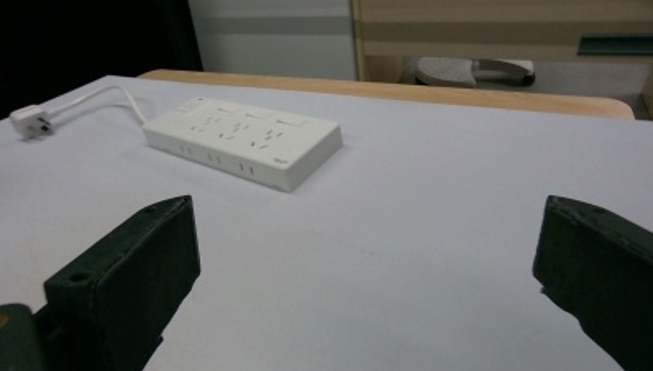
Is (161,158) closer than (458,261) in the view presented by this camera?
No

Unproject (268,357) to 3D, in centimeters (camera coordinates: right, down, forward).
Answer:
(-3.1, 9.1, 18.9)

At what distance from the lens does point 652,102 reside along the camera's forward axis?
1.487 meters

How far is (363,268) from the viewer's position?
22.8 centimetres

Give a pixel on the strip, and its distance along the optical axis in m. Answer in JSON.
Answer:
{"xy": [243, 140], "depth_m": 0.340}

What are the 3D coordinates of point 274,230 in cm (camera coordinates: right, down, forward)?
(-3.9, 3.4, 26.8)

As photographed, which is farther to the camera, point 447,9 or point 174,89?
point 447,9

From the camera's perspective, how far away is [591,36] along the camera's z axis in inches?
44.21

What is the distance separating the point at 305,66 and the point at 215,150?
4.655 feet

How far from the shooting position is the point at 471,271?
21.5 cm

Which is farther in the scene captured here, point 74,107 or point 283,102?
point 74,107

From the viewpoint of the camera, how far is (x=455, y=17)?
1307 mm

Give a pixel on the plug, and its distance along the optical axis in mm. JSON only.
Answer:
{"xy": [28, 120], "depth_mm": 462}

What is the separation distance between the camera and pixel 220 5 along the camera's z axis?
5.509ft

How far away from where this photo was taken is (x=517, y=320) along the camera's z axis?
186 mm

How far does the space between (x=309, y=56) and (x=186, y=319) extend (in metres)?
1.557

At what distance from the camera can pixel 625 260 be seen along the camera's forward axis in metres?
0.066

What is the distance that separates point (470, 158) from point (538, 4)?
118.7 centimetres

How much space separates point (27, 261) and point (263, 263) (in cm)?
19.0
